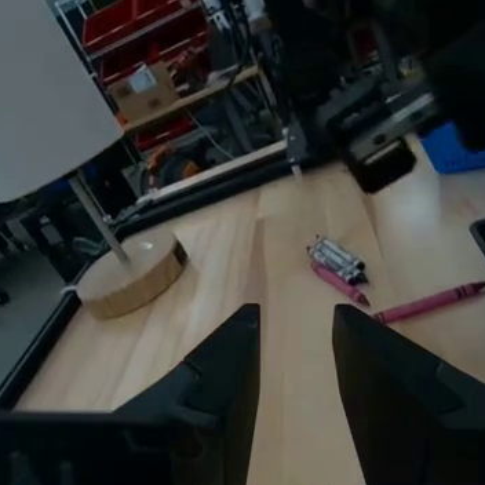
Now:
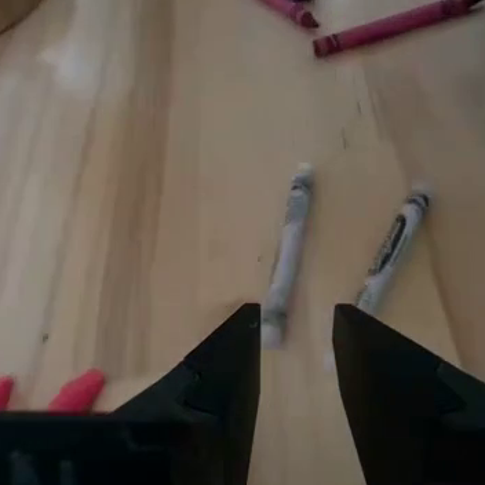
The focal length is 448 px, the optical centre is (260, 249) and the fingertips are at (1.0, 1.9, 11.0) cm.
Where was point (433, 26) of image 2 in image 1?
[452, 305]
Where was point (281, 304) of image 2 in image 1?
out of view
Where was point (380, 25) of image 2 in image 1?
[414, 305]
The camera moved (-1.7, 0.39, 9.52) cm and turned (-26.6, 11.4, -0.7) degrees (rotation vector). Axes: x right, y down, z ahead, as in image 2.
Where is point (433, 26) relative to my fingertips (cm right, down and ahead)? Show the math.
Same point in image 1: (452, 305)
Lens distortion: small
Without the rotation = (452, 305) rotated by (26.6, -11.4, 0.7) degrees = (360, 95)
Parallax in x = 360 - 433 = -73 px
Pixels from centre = 360 - 260 = 100 px
Depth = (focal length * move right - pixels from centre * move ahead) / parallax = (448 * (-1.7) - 100 * 9.52) / (-73) = (-761.6 - 952) / (-73) = -1713.6 / (-73) = 23.5 cm
Right of the camera = (x - centre x) * depth / focal length = (433 - 260) * 23.5 / 448 = 9.1 cm
Down from the camera = (y - centre y) * depth / focal length = (26 - 249) * 23.5 / 448 = -11.7 cm
Offset = (right, down, depth) - fingertips = (9.1, -11.7, 23.5) - (1.0, 1.9, 11.0) = (8.1, -13.6, 12.5) cm
Would closing now pinch that exact spot? no
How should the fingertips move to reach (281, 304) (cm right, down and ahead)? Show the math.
Same point in image 1: out of view, so can't triangulate
Estimated depth ~ 17.3 cm
Right of the camera = (x - centre x) * depth / focal length = (281 - 260) * 17.3 / 448 = 0.8 cm
Down from the camera = (y - centre y) * depth / focal length = (304 - 249) * 17.3 / 448 = 2.1 cm
Offset = (right, down, depth) - fingertips = (0.8, 2.1, 17.3) - (1.0, 1.9, 11.0) = (-0.2, 0.2, 6.3) cm
Would closing now pinch that exact spot? no
